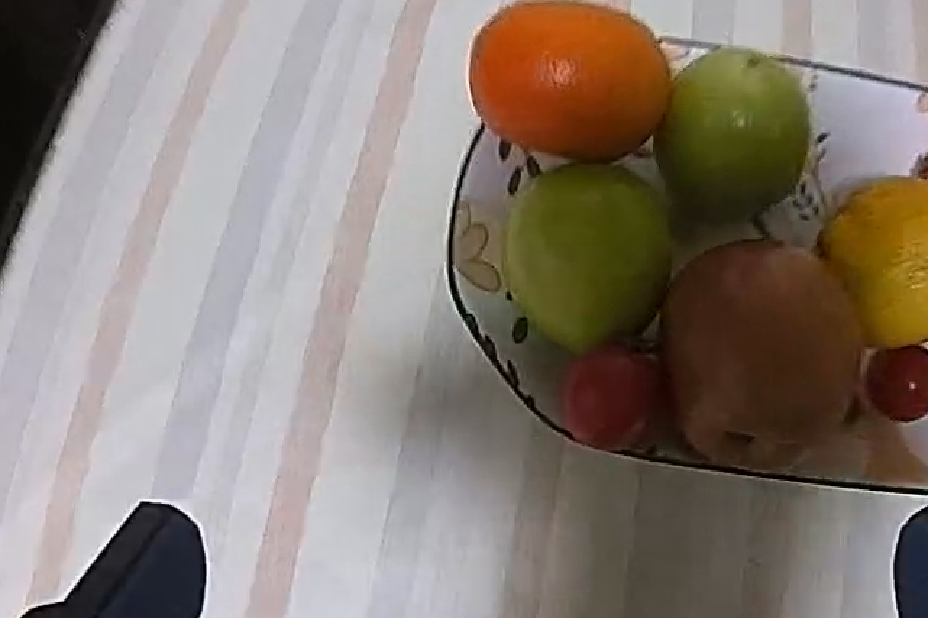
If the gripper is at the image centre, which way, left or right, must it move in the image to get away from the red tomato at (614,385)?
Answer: left
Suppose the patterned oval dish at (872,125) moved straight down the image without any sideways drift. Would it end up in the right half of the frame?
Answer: yes
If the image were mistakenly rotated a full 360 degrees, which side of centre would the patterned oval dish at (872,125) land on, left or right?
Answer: right
